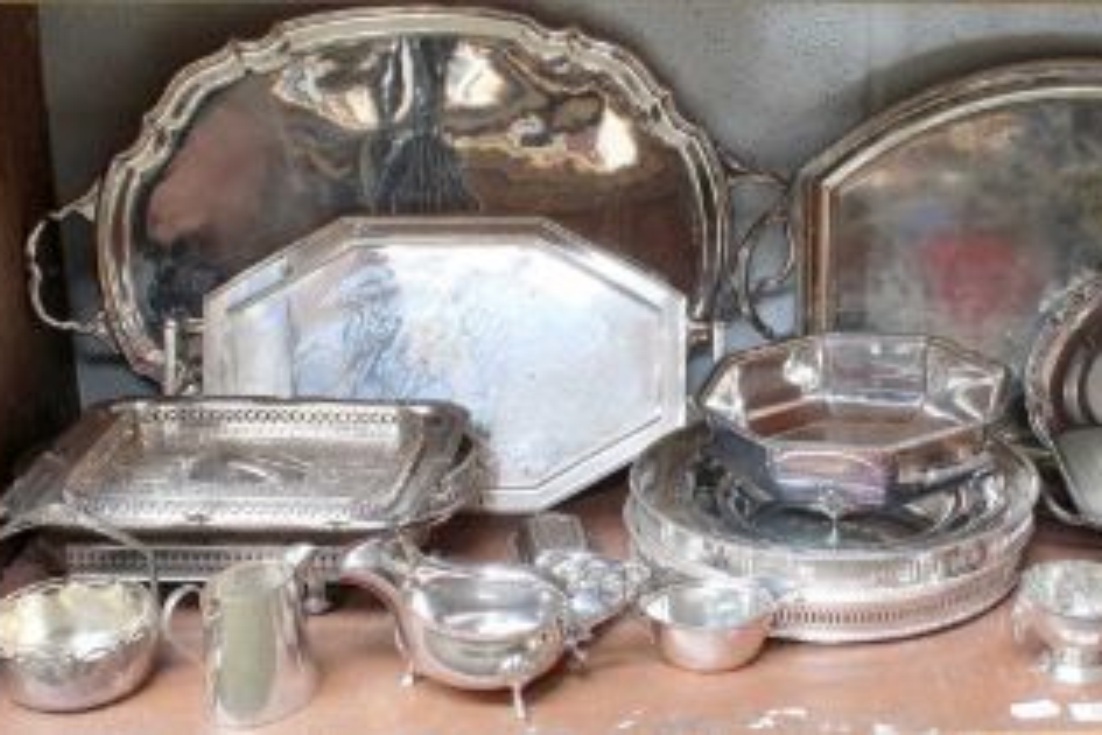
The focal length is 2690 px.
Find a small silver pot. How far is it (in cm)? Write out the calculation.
Pixel: (71, 628)
Endpoints: (12, 523), (113, 698)
Span in the image = √((113 − 12)² + (698 − 523)²) = 202 px
True span ≈ 15.4 cm
Depth = focal length × true span / span in the image = 2690 × 15.4 / 202 = 205.1 cm
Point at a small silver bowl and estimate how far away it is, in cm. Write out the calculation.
Pixel: (708, 624)
Endpoints: (652, 624), (771, 621)
Span in the image = √((771 − 652)² + (624 − 621)²) = 119 px
True span ≈ 9.3 cm
Depth = focal length × true span / span in the image = 2690 × 9.3 / 119 = 210.2 cm
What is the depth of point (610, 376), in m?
2.370
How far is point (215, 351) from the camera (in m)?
2.360
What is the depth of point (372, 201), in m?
2.371
